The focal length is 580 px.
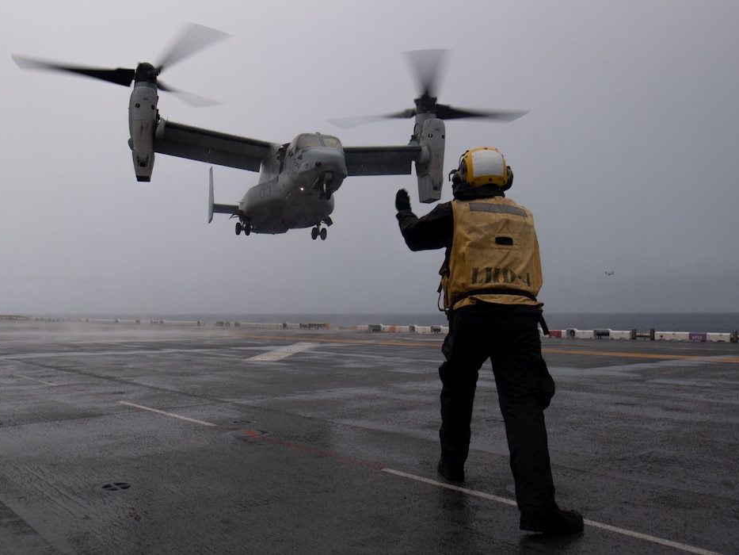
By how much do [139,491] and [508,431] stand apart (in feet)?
8.46

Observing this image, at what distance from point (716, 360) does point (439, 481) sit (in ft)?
44.3

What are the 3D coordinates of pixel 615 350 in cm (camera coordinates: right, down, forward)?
(800, 238, 1881)

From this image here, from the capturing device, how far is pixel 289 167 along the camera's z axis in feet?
76.6

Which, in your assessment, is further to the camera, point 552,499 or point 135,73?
point 135,73

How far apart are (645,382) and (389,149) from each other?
1780cm

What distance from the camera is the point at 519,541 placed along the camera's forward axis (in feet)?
10.3

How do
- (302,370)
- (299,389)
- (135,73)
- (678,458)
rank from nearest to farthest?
(678,458), (299,389), (302,370), (135,73)

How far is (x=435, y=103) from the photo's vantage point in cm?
2493

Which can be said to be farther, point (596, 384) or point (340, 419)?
point (596, 384)

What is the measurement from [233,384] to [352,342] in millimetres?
14774

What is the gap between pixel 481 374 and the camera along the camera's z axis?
1182cm

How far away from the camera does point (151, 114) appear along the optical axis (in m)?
21.6

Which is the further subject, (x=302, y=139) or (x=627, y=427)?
(x=302, y=139)

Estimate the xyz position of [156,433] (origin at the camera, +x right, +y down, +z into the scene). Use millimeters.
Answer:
(-2214, 1618, 6083)

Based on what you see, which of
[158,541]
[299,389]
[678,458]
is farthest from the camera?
[299,389]

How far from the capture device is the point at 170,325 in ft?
197

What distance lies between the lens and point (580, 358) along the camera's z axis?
15646 millimetres

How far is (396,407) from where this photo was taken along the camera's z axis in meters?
7.66

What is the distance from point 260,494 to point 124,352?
633 inches

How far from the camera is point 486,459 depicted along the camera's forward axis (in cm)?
490

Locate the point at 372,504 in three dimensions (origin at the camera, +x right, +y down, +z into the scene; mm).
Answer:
(21, 1460, 3743)

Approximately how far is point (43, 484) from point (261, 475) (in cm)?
155
